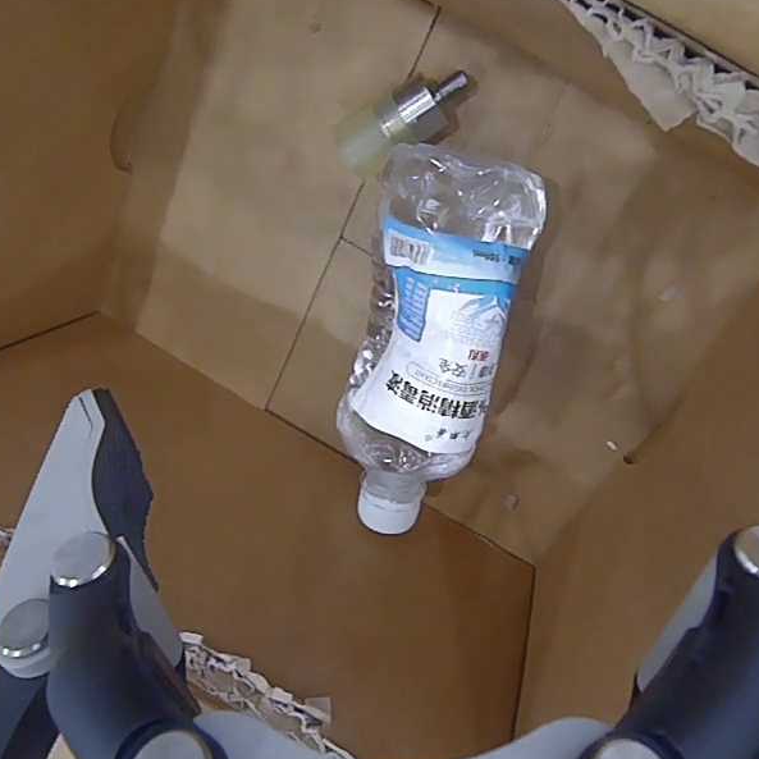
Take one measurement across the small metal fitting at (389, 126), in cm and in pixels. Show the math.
Real size: about 6.6 cm
Edge pixels: (343, 157), (468, 75)
Apparent size = sqrt((468 - 343)^2 + (157 - 75)^2) = 149 px
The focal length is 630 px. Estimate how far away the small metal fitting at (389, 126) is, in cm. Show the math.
Depth = focal length * real size / apparent size = 630 * 6.6 / 149 = 27.9 cm
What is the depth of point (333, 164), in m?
0.30
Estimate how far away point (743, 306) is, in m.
0.26
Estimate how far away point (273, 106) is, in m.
0.29
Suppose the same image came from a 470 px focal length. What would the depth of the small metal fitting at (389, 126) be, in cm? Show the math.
Depth = focal length * real size / apparent size = 470 * 6.6 / 149 = 20.8 cm
